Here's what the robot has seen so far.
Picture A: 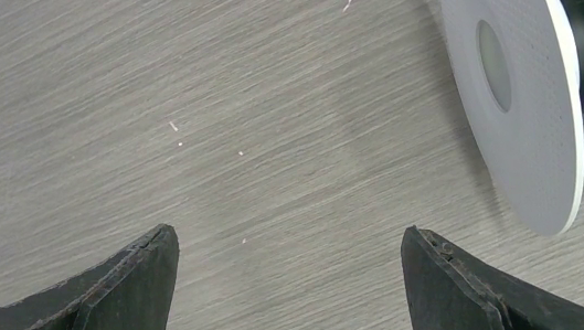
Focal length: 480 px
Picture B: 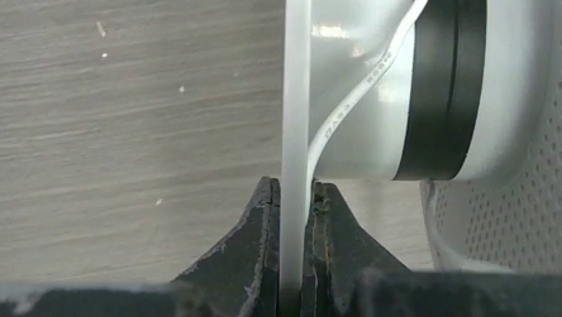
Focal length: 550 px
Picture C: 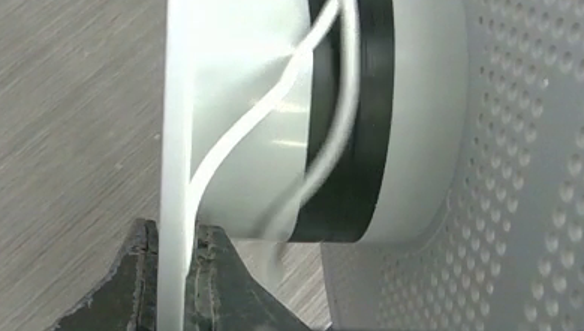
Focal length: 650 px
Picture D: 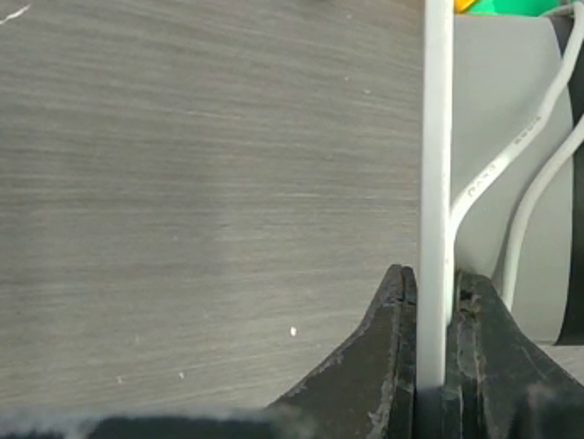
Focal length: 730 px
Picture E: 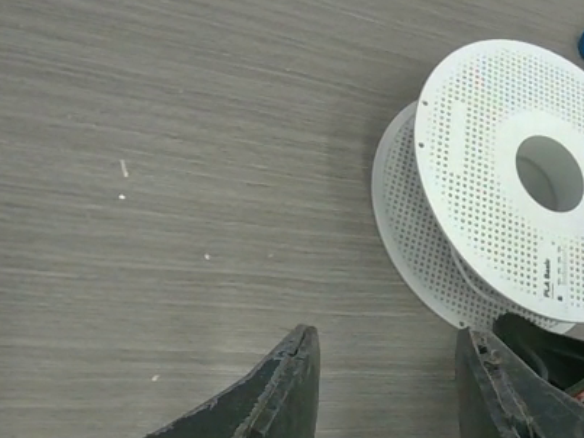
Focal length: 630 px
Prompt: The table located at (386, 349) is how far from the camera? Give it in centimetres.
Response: 37.6

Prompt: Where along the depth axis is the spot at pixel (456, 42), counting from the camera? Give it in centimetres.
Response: 49.3

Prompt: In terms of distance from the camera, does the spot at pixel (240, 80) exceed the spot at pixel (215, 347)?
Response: Yes

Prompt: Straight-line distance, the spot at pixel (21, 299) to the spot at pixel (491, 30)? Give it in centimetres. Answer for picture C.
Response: 33.9

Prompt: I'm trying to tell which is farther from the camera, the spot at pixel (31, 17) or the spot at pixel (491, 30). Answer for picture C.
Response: spot at pixel (31, 17)

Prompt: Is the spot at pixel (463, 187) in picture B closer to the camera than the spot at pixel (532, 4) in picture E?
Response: Yes

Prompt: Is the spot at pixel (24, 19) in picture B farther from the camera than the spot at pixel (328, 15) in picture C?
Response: Yes

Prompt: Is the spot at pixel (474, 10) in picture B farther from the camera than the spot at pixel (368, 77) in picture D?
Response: No

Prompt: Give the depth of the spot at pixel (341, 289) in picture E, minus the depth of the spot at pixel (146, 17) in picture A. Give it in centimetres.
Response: -6.1

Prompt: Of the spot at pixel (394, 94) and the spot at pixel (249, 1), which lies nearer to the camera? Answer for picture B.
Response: spot at pixel (394, 94)

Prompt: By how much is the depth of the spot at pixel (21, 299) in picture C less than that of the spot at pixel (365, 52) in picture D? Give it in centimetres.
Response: 20.6

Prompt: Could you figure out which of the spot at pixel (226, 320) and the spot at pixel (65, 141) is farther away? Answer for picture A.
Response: spot at pixel (65, 141)

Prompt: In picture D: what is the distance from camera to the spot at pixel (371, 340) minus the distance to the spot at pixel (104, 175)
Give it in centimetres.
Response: -33.3

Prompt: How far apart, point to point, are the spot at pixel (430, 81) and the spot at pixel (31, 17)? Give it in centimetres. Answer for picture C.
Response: 37.1

